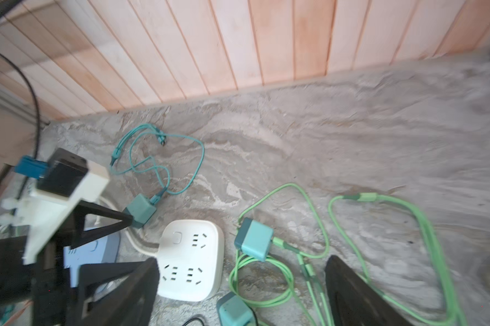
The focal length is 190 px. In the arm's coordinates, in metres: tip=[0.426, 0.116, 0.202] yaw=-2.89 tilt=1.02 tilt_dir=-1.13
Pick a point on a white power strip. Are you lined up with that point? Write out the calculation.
White power strip: pixel (190, 256)
Going straight down, the gripper lands at: (278, 271)
Gap right in the picture ≈ -0.119 m
Gap up in the picture ≈ 0.019 m
Picture right, in the arm's axes = (cos(yaw), sin(yaw)) = (cos(-2.89), sin(-2.89)) = (-0.969, -0.249)
Picture up, in the arm's axes = (-sin(yaw), cos(yaw)) = (0.249, -0.969)
Move = gap right × picture right + gap up × picture up = -0.119 × (-0.969, -0.249) + 0.019 × (0.249, -0.969) = (0.120, 0.011) m
Target = tip + move = (0.426, 0.116) + (0.120, 0.011) = (0.546, 0.127) m
Distance to move = √(0.120² + 0.011²) = 0.121 m
Lined up (within 0.02 m)? 0.121 ≥ 0.02, so no
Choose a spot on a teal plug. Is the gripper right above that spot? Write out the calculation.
Teal plug: pixel (140, 208)
Going straight down, the gripper lands at: (278, 271)
Gap right in the picture ≈ -0.228 m
Gap up in the picture ≈ 0.096 m
Picture right, in the arm's axes = (cos(yaw), sin(yaw)) = (cos(-2.89), sin(-2.89)) = (-0.969, -0.249)
Picture up, in the arm's axes = (-sin(yaw), cos(yaw)) = (0.249, -0.969)
Move = gap right × picture right + gap up × picture up = -0.228 × (-0.969, -0.249) + 0.096 × (0.249, -0.969) = (0.245, -0.036) m
Target = tip + move = (0.426, 0.116) + (0.245, -0.036) = (0.671, 0.080) m
Distance to move = √(0.245² + (-0.036)²) = 0.248 m
Lined up (within 0.02 m)? 0.248 ≥ 0.02, so no
